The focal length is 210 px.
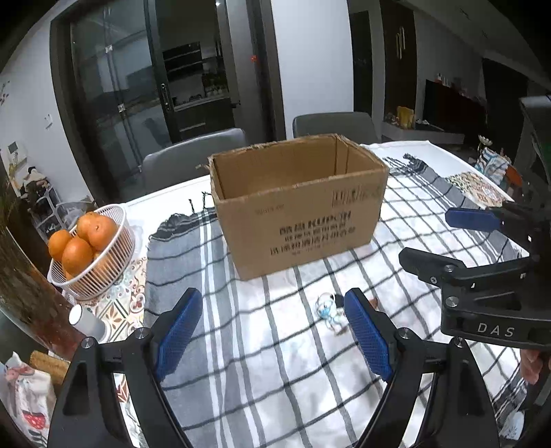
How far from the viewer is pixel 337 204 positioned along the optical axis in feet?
0.843

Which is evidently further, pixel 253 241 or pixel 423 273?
pixel 253 241

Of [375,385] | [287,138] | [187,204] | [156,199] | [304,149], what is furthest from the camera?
[287,138]

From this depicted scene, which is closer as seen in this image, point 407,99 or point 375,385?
point 375,385

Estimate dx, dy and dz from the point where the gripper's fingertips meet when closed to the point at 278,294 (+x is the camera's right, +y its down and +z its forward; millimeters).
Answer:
(8, 51, 164)

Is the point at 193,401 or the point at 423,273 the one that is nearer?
the point at 423,273

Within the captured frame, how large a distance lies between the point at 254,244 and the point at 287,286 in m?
0.085

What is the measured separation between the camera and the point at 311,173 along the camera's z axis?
0.383m

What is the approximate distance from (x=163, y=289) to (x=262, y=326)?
183 mm

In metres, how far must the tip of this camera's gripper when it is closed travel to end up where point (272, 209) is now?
0.123

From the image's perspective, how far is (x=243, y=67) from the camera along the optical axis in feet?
3.857

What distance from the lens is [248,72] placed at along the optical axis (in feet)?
3.978

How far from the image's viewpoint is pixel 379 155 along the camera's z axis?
61.6 cm

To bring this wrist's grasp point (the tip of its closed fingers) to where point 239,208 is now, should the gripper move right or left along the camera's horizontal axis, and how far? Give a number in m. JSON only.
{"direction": "left", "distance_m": 0.036}

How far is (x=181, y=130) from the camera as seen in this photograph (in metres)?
2.707

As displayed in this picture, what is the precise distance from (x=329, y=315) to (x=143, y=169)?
0.649m

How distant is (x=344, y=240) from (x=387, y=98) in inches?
112.29

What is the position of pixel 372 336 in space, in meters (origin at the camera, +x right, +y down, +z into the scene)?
(0.043, 0.044, 0.077)

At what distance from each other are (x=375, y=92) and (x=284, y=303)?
3130 millimetres

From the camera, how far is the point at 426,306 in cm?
23.9

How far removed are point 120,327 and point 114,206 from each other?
0.999 ft

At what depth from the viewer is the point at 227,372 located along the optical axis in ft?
0.701

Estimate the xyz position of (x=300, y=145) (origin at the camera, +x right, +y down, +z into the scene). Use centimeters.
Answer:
(4.6, -15.3, 34.0)

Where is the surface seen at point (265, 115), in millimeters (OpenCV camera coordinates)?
(-60, -912, 1440)

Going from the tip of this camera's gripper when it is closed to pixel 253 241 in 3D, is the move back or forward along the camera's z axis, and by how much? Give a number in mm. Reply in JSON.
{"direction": "forward", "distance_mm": 135}

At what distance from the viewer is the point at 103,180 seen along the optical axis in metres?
1.240

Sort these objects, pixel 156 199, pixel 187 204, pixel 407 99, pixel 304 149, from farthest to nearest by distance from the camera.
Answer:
pixel 407 99
pixel 156 199
pixel 187 204
pixel 304 149
